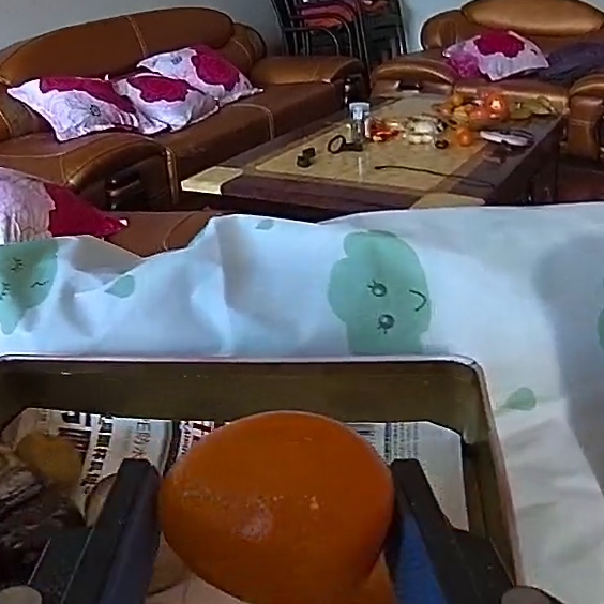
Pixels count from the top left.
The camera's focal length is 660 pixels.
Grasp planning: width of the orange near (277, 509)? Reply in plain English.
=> To grasp the orange near (277, 509), the gripper must open about 3.6 centimeters.
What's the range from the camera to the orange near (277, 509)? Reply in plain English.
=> Seen from the camera, the orange near (277, 509) lies at a depth of 9.9 centimeters.
